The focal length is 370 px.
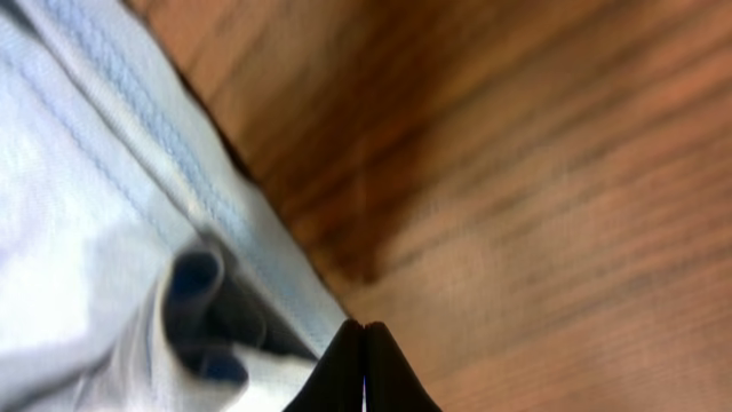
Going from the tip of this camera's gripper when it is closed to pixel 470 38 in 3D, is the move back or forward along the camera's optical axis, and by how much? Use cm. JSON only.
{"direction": "back", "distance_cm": 2.3}

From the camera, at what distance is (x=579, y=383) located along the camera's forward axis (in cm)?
12.0

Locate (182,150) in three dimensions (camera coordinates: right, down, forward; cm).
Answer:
(-4.4, -1.3, 8.9)

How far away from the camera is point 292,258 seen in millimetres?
103

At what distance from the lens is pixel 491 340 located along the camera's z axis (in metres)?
0.114

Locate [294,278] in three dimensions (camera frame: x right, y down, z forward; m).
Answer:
(-0.019, 0.021, 0.106)

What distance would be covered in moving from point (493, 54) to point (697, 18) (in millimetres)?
35

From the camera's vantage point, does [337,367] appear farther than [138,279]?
No

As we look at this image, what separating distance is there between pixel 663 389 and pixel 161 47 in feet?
0.564

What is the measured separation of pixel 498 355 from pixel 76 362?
151 mm

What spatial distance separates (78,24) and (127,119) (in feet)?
0.067

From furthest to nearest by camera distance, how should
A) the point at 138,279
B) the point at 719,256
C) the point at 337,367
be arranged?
the point at 138,279 > the point at 719,256 > the point at 337,367

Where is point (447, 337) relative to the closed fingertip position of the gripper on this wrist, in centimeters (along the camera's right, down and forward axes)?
(2.7, 0.6, 2.0)

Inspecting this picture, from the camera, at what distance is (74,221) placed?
0.104 metres

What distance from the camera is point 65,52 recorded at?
0.261ft

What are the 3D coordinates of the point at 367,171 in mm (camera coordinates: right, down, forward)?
(1, -8, 89)

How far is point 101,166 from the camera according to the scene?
3.70 inches

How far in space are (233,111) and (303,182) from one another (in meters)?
0.023

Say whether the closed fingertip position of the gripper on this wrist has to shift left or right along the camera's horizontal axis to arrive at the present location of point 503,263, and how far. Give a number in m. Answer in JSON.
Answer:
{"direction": "right", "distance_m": 0.038}

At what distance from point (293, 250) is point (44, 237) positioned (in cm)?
7.5

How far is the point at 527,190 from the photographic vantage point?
0.087m

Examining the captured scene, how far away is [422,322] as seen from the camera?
0.370 ft

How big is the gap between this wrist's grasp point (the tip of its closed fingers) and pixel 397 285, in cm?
1.9

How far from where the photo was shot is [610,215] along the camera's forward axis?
0.089m

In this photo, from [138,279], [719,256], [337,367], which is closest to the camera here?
[337,367]

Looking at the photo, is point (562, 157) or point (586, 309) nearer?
point (562, 157)

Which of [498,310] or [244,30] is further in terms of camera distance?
[498,310]
